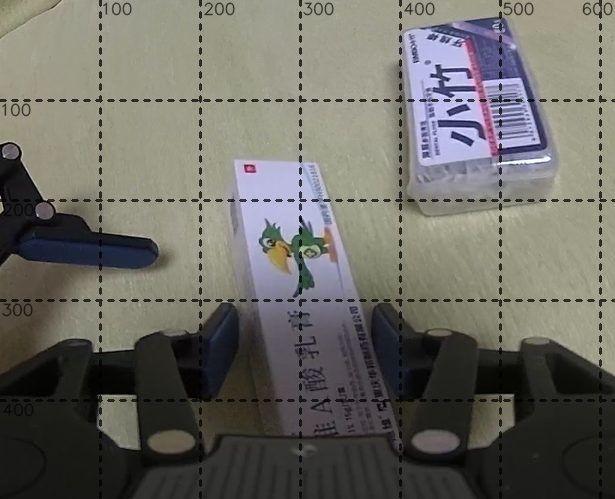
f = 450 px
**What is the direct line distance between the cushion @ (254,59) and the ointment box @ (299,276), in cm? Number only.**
15.3

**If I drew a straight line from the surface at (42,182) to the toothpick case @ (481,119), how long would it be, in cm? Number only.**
23.0

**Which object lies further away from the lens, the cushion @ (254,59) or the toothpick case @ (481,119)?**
cushion

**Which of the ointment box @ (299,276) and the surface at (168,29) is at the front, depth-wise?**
ointment box @ (299,276)

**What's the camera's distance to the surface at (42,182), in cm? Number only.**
22.6

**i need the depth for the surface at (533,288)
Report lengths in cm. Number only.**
14.7

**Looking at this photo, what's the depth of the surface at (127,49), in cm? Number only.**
27.7

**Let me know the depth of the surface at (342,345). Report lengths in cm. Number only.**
13.6

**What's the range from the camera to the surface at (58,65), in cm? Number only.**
29.1

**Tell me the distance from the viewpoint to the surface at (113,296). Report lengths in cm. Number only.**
18.2

